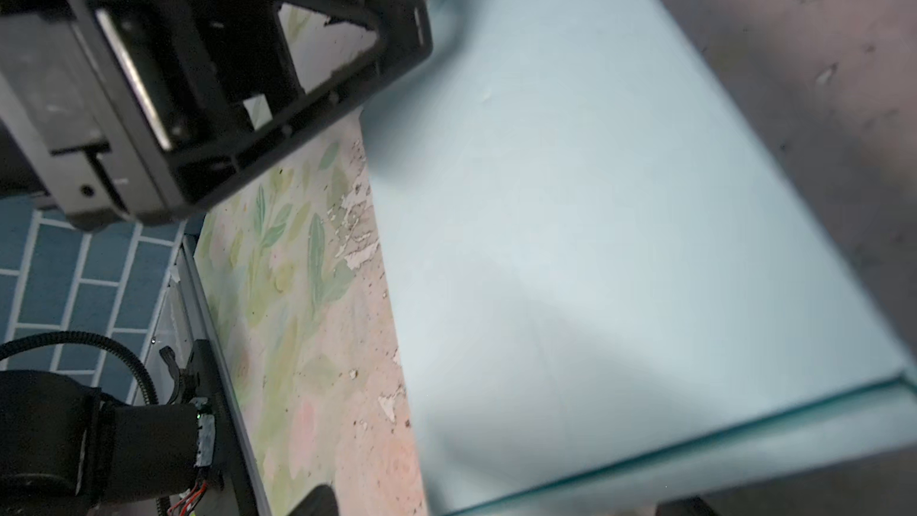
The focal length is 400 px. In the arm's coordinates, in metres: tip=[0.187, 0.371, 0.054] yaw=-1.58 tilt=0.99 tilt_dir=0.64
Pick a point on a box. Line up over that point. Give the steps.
Box: at (590, 210)
Going straight down, the gripper lands at: (487, 503)
Gap right in the picture ≈ 0.032 m
Gap up in the picture ≈ 0.059 m
Picture right, in the arm's axes = (cos(yaw), sin(yaw)) = (cos(-1.58), sin(-1.58)) = (-0.009, -1.000)
Picture up, in the arm's axes = (-sin(yaw), cos(yaw)) = (1.000, -0.009)
Move = gap right · picture right + gap up · picture up = 0.032 · (-0.009, -1.000) + 0.059 · (1.000, -0.009) = (0.059, -0.033) m
Goal = tip + move = (0.187, 0.371) + (0.059, -0.033) = (0.246, 0.338) m
Length of the move = √(0.059² + (-0.033)²) = 0.068 m
Lined up to begin with (within 0.02 m)? 0.068 ≥ 0.02, so no
